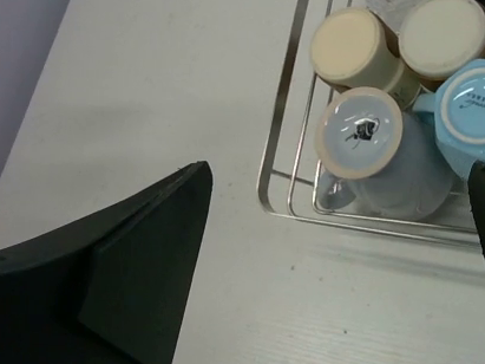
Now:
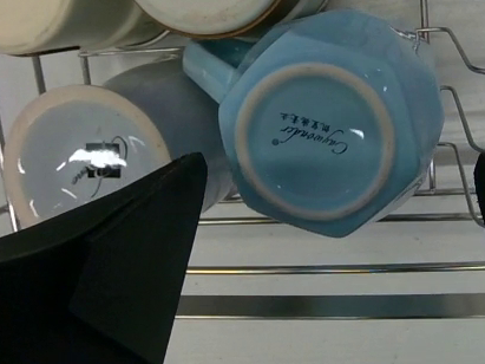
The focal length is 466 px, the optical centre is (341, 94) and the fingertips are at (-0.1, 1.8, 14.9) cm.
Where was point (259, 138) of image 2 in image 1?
[453, 105]
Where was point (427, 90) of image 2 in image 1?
out of view
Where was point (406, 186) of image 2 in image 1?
out of view
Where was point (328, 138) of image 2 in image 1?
out of view
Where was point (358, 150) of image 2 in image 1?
out of view
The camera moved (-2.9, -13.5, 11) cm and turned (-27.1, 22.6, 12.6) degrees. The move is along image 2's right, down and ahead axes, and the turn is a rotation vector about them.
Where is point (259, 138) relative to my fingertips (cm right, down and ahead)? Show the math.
In image 1: (453, 105)
Lens distortion: small
Without the rotation = (453, 105) rotated by (27.1, -22.6, -12.6) degrees = (239, -137)
Disparity in y = -137 - 138 = -275 px
Pixels from centre = -137 - 94 = -231 px
Depth = (focal length * move down - pixels from centre * move ahead) / disparity = (466 * (-13.5) - (-231) * 11) / (-275) = (-6291 - (-2541)) / (-275) = -3750 / (-275) = 13.6 cm
Right of the camera = (x - centre x) * depth / focal length = (259 - 341) * 13.6 / 466 = -2.4 cm
Down from the camera = (y - centre y) * depth / focal length = (138 - 94) * 13.6 / 466 = 1.3 cm
From the fingertips = (right, down, depth) - fingertips = (-2.4, 1.3, 13.6) - (-0.1, 1.8, 14.9) = (-2.3, -0.5, -1.3) cm
Is that point where the fingertips would close? maybe
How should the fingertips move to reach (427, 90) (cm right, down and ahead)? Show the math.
In image 1: out of view, so can't triangulate
Depth by eye ~ 14.1 cm
Right of the camera = (x - centre x) * depth / focal length = (427 - 341) * 14.1 / 466 = 2.6 cm
Down from the camera = (y - centre y) * depth / focal length = (90 - 94) * 14.1 / 466 = -0.1 cm
From the fingertips = (right, down, depth) - fingertips = (2.6, -0.1, 14.1) - (-0.1, 1.8, 14.9) = (2.7, -1.9, -0.8) cm
Is that point where the fingertips would close? no
